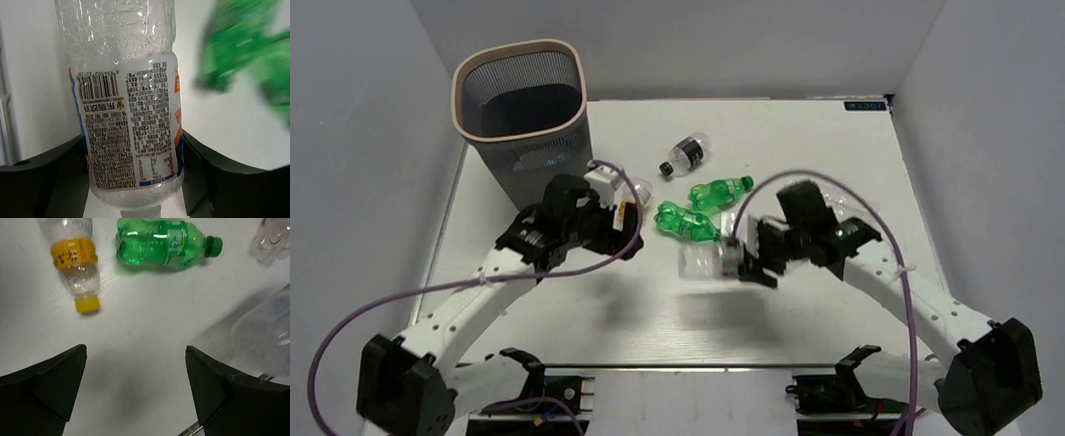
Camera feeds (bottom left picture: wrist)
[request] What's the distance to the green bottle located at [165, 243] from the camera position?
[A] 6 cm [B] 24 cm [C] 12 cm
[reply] [B] 24 cm
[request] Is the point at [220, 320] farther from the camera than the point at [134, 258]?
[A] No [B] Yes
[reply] [B] Yes
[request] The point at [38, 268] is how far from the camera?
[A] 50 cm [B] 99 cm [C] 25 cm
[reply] [C] 25 cm
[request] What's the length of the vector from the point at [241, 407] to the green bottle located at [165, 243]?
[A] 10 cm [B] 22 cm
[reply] [B] 22 cm
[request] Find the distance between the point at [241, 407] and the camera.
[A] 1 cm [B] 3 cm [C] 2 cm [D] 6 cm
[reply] [D] 6 cm
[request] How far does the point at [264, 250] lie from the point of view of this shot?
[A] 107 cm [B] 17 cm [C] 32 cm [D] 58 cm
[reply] [C] 32 cm
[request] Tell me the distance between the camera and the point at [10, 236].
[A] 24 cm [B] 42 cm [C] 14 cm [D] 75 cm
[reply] [A] 24 cm
